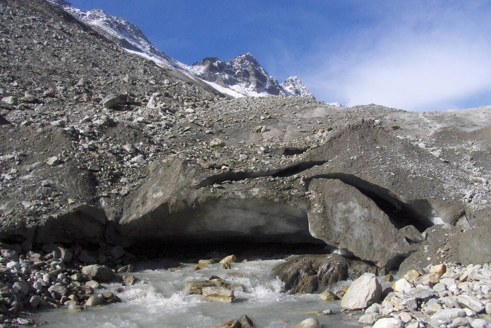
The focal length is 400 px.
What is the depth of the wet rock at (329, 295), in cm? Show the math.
Endpoints: (318, 297), (338, 297)
Real span: about 34.8 cm
Span in the image = 338 - 318 = 20 px
Depth = focal length * real span / span in the image = 400 * 34.8 / 20 = 696.0 cm
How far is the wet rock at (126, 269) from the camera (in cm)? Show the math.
Endpoints: (117, 269), (133, 269)
Real span: about 32.6 cm
Span in the image = 133 - 117 = 16 px
Depth = focal length * real span / span in the image = 400 * 32.6 / 16 = 815.0 cm
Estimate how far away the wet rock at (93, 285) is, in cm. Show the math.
Endpoints: (86, 281), (101, 288)
Real span: about 28.9 cm
Span in the image = sqrt((101 - 86)^2 + (288 - 281)^2) = 17 px
Depth = focal length * real span / span in the image = 400 * 28.9 / 17 = 680.0 cm
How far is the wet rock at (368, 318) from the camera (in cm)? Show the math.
Endpoints: (358, 319), (376, 319)
Real span: about 26.5 cm
Span in the image = 376 - 358 = 18 px
Depth = focal length * real span / span in the image = 400 * 26.5 / 18 = 588.9 cm
